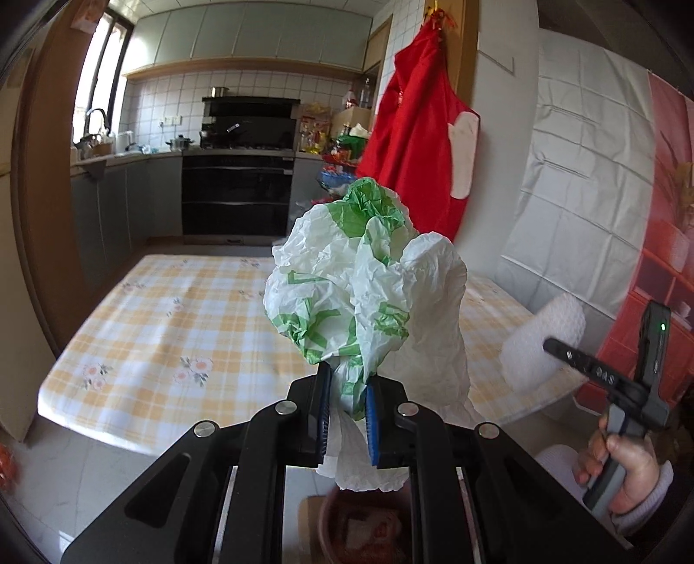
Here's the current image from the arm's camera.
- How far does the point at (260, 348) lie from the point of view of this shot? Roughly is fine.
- 43cm
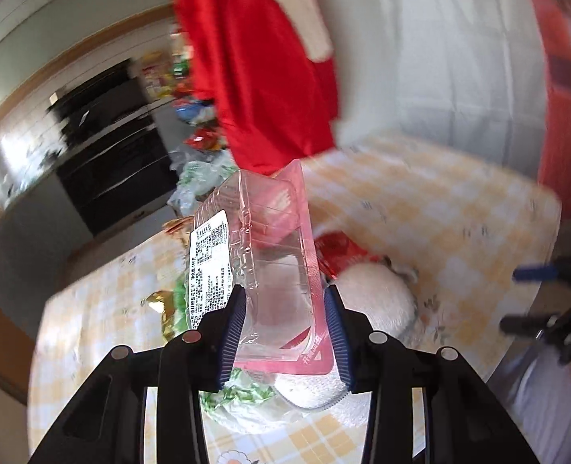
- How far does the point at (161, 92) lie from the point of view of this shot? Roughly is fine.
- 149cm
